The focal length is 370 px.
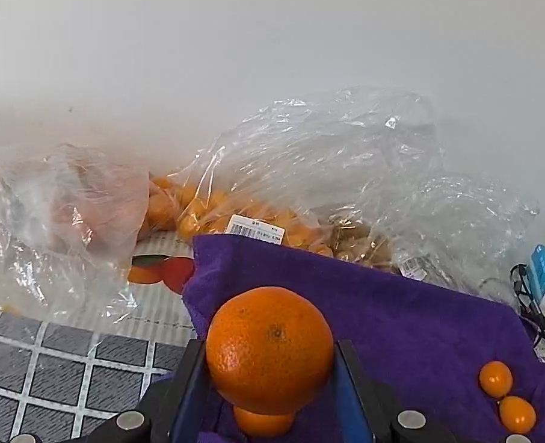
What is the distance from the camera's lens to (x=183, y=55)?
37.6cm

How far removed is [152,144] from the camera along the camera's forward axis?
415mm

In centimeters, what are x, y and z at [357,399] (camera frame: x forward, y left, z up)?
(8.0, -2.1, -4.2)

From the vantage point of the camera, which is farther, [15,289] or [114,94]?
[114,94]

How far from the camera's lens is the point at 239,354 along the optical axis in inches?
3.79

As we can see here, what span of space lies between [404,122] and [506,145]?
178 millimetres

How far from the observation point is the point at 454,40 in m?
0.38

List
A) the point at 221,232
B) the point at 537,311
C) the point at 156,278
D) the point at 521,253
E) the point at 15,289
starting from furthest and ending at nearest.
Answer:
the point at 521,253
the point at 537,311
the point at 221,232
the point at 156,278
the point at 15,289

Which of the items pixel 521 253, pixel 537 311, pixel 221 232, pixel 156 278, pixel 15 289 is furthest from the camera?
pixel 521 253

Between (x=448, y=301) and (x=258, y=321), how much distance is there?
312mm

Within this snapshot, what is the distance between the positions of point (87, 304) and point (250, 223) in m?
0.18

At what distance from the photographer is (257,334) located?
9.9 centimetres

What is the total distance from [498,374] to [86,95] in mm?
524

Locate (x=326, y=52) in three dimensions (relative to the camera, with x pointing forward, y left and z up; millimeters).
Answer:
(386, -61, 193)

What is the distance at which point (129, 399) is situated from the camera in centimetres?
20.9

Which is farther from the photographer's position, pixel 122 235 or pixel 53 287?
pixel 122 235

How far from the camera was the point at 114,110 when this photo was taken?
39.5cm

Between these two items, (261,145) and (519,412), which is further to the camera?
(261,145)

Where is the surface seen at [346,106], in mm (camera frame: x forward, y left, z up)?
(339, -70, 110)

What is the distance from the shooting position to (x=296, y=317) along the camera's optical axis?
0.347 feet

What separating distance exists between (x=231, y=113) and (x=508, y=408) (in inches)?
16.32

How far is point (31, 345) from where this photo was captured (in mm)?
212

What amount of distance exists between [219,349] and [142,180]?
0.951 feet
